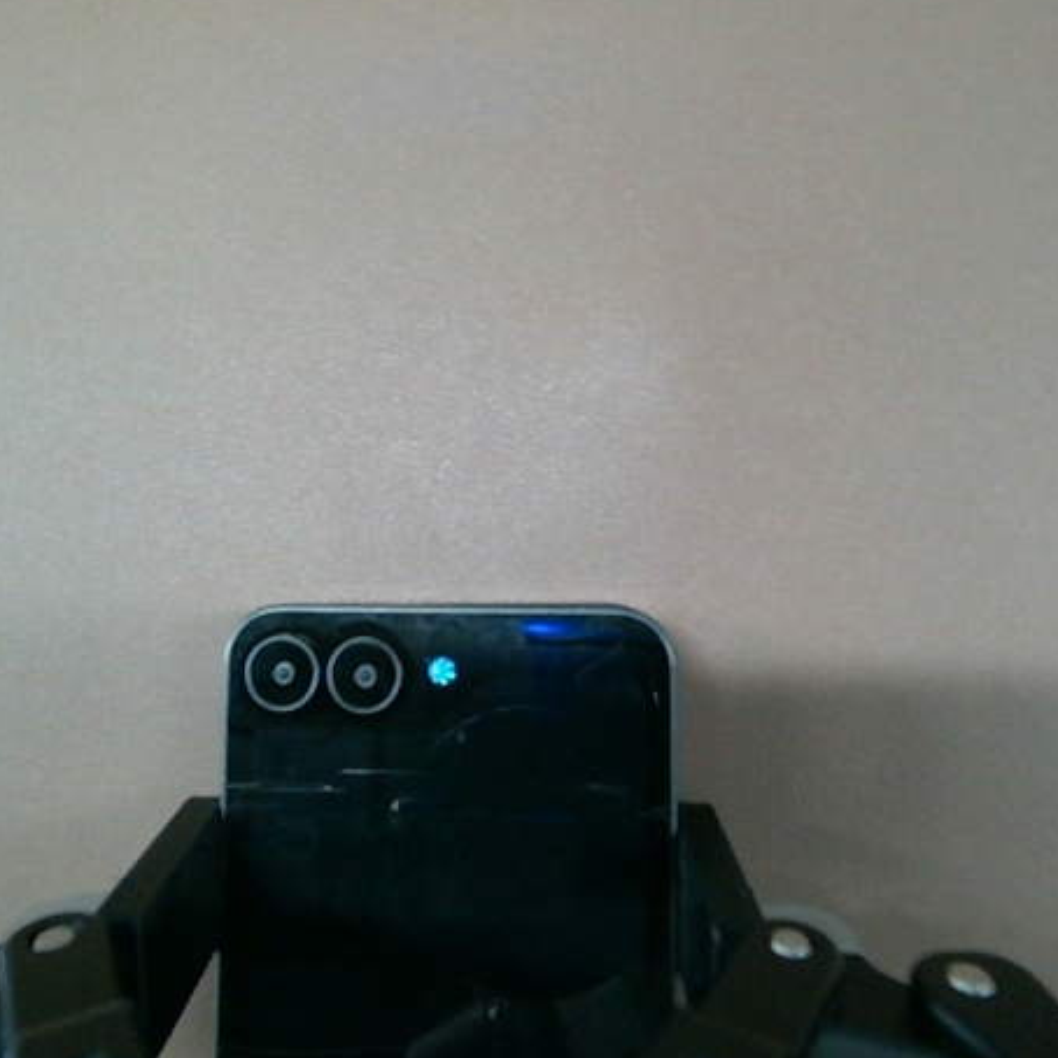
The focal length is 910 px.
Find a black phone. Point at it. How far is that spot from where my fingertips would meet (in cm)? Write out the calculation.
Where the fingertips would meet: pixel (456, 837), depth: about 16.4 cm
Black phone: pixel (450, 802), depth: about 14.0 cm
Ahead = object depth - fingertip depth = 14.0 - 16.4 = -2.4 cm
Right of the fingertips: about 0.1 cm
Down from the fingertips: about -1.4 cm
Straight-line distance = sqrt(ahead^2 + right^2 + down^2) = sqrt((-2.4)^2 + 0.1^2 + (-1.4)^2) = 2.8 cm
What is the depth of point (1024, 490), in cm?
15.1
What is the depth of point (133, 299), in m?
0.17
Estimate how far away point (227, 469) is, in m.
0.17
